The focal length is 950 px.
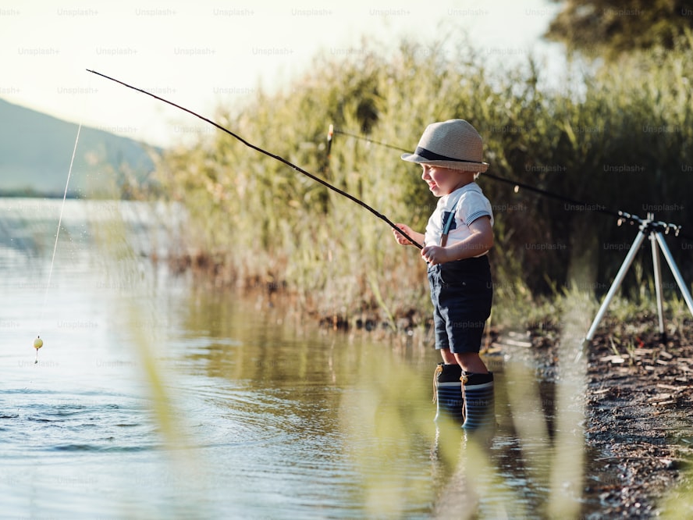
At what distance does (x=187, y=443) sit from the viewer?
199 inches

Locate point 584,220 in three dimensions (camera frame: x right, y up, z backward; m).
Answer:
(2.74, 0.45, -10.88)

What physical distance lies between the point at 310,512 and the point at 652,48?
24.5m

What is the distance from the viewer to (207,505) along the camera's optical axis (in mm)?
4007

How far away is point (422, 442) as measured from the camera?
5.14 meters

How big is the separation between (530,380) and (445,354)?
1.90 m

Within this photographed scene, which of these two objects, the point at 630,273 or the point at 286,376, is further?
the point at 630,273

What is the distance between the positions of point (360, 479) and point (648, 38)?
26498 mm

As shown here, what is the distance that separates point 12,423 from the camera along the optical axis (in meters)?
5.38

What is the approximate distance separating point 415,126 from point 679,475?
604cm

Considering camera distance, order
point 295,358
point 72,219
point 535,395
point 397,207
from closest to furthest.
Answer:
point 535,395 < point 295,358 < point 397,207 < point 72,219

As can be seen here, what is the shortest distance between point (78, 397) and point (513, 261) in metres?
5.47

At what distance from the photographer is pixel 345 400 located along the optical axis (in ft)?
20.7

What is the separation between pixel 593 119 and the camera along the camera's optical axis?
11517 mm

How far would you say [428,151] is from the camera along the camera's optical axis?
17.3 feet

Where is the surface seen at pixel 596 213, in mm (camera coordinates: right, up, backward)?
(2887, 536, -10939)

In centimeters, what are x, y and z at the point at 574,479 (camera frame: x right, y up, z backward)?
(106, -102, -440)

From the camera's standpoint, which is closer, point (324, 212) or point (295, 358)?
point (295, 358)

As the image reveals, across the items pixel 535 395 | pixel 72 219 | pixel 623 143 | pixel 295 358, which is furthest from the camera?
pixel 72 219

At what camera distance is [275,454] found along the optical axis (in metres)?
4.82

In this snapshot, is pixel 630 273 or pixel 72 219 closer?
pixel 630 273

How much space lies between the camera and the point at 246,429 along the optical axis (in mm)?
5386

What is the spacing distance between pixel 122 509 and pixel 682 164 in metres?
9.41
